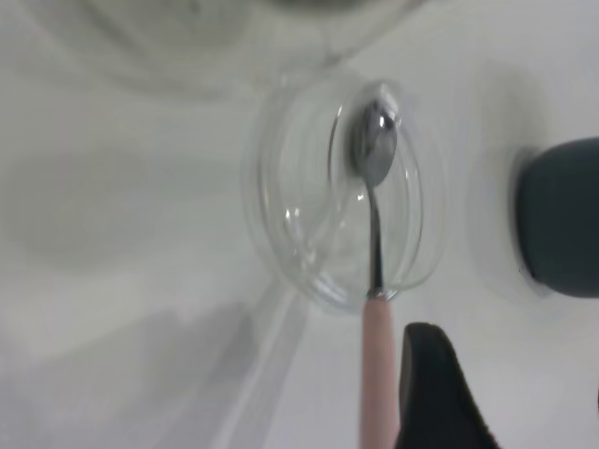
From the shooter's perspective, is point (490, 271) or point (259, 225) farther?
point (490, 271)

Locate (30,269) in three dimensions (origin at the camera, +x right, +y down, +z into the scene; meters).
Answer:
(-0.063, 0.011, 0.139)

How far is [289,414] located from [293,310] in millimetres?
35

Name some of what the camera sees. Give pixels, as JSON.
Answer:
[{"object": "handle", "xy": [375, 379]}]

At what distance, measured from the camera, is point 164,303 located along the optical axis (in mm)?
165

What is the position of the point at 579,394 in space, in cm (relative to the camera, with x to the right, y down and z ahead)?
(18.4, 11.2, 38.5)

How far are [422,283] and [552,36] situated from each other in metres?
0.259

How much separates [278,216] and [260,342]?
0.139 ft

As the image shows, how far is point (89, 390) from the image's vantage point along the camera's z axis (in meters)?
0.148

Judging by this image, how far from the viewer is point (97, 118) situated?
0.504 ft

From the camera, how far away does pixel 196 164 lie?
0.175 metres

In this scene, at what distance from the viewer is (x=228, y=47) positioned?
18.8cm

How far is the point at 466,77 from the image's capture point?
1.022 feet

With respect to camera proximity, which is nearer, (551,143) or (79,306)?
(79,306)

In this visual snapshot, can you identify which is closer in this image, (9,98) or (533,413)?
(9,98)

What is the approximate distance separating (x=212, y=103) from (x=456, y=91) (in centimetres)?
16.3

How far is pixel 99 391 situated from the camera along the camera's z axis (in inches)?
5.88

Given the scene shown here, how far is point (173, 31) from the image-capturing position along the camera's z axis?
17.2 cm
